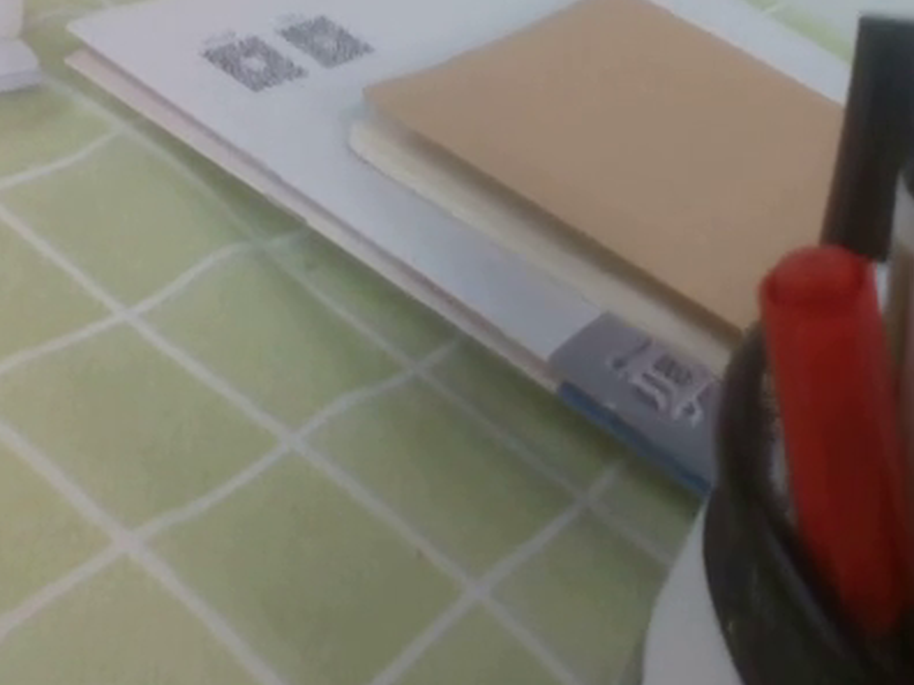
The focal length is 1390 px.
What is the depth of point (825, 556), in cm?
14.6
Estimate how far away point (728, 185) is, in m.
0.347
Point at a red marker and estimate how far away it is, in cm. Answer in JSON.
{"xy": [818, 296], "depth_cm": 14.6}
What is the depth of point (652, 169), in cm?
34.3
